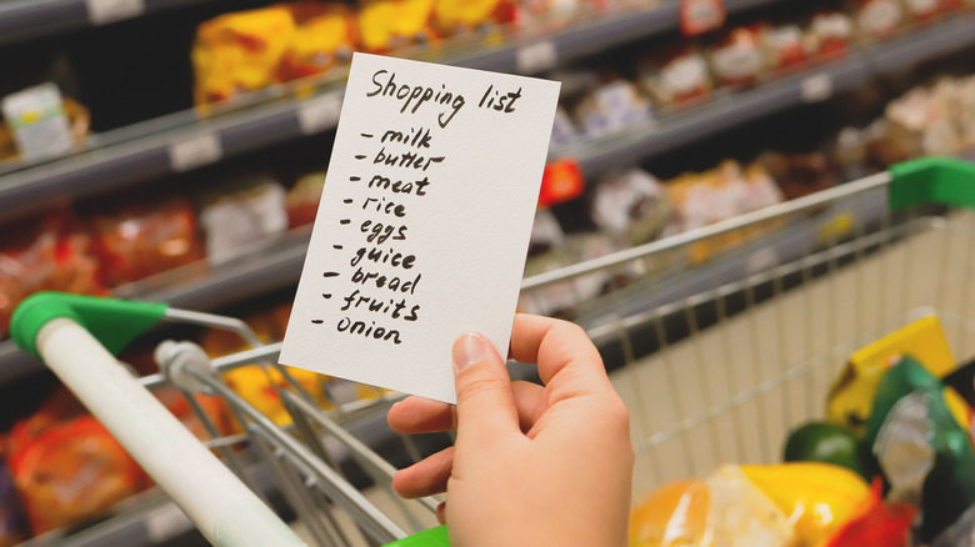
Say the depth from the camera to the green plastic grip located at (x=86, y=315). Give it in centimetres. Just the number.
73
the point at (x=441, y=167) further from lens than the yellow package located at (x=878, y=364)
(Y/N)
N
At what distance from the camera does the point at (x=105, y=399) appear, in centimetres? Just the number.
63
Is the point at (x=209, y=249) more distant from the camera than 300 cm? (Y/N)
N
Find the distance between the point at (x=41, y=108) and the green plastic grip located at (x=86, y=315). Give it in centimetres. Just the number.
47
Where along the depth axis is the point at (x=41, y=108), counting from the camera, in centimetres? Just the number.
112
